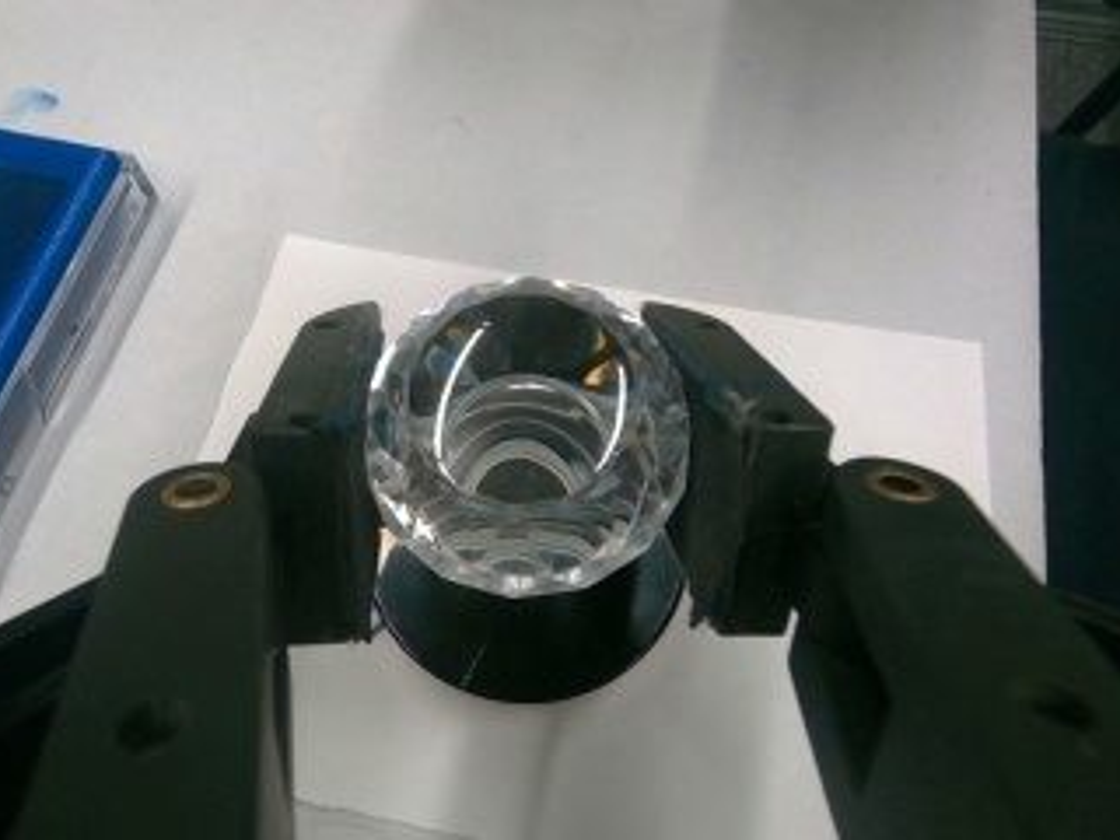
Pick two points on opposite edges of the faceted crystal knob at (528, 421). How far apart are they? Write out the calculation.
Physical size ≈ 3.8 cm
Edge pixels: (528, 278), (528, 593)
Apparent size = 593 - 278 = 315 px
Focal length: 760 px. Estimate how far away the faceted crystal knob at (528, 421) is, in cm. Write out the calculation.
Distance = focal length × physical size / apparent size = 760 × 3.8 / 315 = 9.2 cm
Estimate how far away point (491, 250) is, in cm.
16.0
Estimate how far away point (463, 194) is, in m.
0.166
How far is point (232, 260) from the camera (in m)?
0.163
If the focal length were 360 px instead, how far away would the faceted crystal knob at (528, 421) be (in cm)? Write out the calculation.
Distance = focal length × physical size / apparent size = 360 × 3.8 / 315 = 4.3 cm
